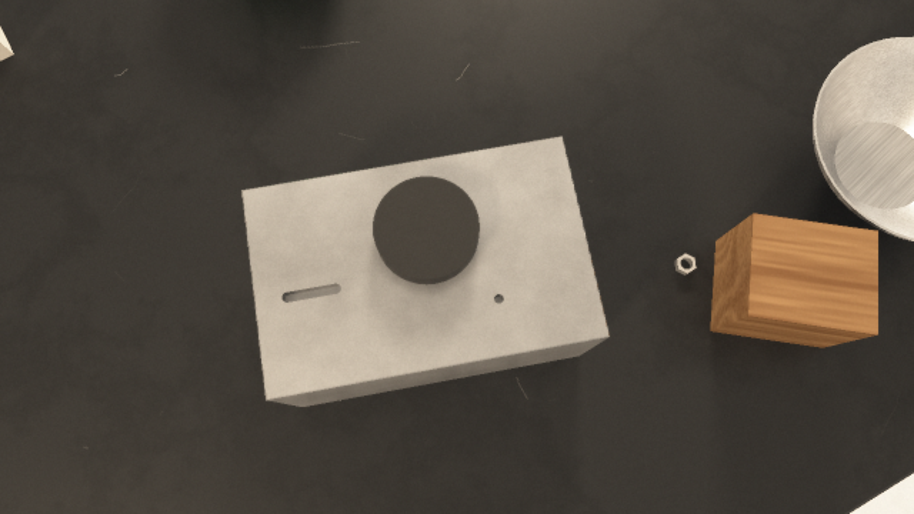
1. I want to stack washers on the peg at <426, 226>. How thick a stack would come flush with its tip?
0.011 metres
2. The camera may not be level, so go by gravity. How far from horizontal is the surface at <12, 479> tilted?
0 degrees
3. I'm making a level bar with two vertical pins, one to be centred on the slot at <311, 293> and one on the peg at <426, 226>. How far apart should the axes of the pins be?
0.056 metres
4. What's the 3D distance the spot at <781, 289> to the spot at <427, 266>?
0.170 metres
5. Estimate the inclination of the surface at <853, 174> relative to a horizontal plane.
0 degrees
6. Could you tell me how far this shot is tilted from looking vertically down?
14 degrees
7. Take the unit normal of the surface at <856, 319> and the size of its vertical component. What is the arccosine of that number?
0 degrees
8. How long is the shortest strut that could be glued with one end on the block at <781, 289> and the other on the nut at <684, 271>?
0.011 metres
